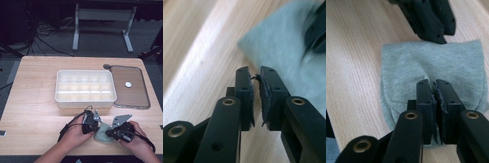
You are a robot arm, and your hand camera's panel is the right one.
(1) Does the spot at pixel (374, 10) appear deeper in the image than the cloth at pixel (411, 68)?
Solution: Yep
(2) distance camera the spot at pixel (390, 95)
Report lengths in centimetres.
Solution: Approximately 10.8 centimetres
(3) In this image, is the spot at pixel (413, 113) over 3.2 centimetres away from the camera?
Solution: Yep
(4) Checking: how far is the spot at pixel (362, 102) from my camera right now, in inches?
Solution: Approximately 5.2 inches
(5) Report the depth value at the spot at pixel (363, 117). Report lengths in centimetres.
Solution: Approximately 12.7 centimetres
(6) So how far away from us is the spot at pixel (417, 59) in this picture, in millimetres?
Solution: Approximately 111 millimetres
